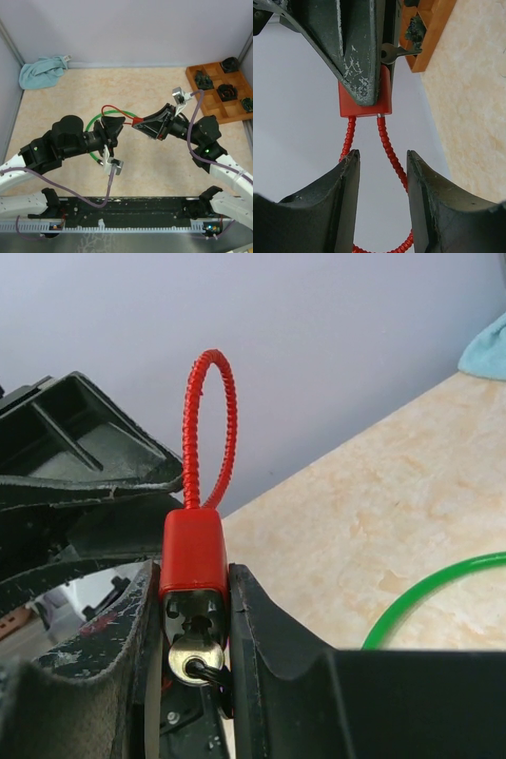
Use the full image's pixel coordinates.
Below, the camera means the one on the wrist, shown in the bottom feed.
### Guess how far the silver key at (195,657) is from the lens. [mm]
118 mm or so.

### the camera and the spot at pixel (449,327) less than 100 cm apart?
Yes

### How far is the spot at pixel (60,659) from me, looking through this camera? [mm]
70 mm from the camera.

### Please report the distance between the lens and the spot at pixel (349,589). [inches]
About 22.1 in.

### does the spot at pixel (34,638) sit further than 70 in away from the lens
No

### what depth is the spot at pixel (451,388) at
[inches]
Around 30.5 in.

